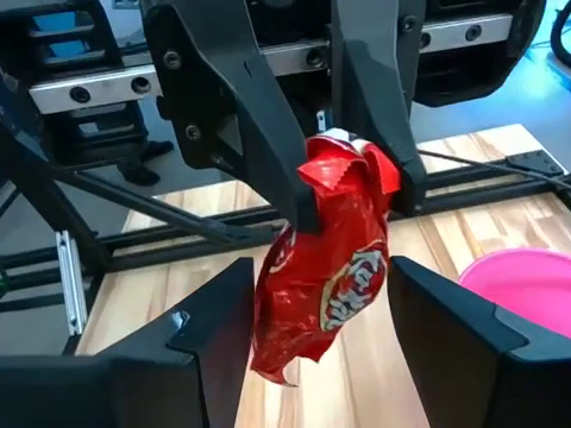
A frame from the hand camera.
Query: How far is the pink bucket located at (551,296) from the tool's pointing line, up or down, in the wrist camera image? No need to be exact. Reply in plain English.
Result: In the wrist camera image, the vertical offset of the pink bucket located at (551,296) from the gripper's pointing line is 163 mm down.
Query: left or right to line up w/ the pink bucket located at (551,296)? Reply in plain English.
Result: In the photo, the pink bucket located at (551,296) is found to the right of the gripper.
Query: Am I, at my fingertips, closer than 10 mm to the red candy wrapper located at (325,274)? Reply YES or NO.
Result: NO
